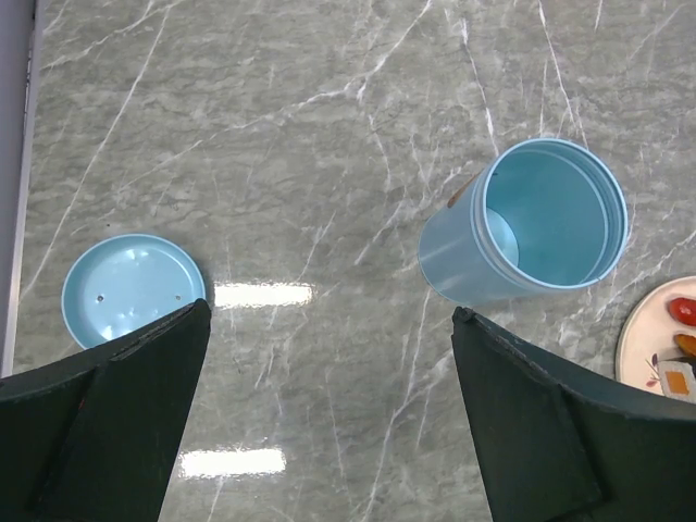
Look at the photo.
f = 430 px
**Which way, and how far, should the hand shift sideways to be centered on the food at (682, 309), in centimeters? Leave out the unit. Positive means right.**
+34.3

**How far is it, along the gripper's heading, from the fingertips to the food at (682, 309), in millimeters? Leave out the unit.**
158

